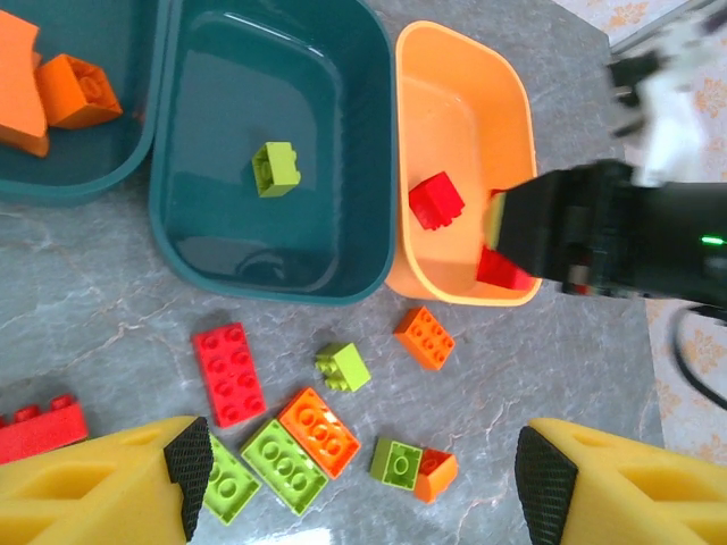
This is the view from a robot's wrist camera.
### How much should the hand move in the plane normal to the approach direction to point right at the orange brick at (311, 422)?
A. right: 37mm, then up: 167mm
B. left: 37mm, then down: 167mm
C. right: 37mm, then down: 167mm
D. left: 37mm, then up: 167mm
B

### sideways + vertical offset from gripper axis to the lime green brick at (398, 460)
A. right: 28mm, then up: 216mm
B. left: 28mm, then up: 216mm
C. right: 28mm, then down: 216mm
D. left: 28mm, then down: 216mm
C

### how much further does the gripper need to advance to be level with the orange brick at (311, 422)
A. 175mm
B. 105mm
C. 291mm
A

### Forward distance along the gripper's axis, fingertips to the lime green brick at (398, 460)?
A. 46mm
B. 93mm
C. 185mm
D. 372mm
C

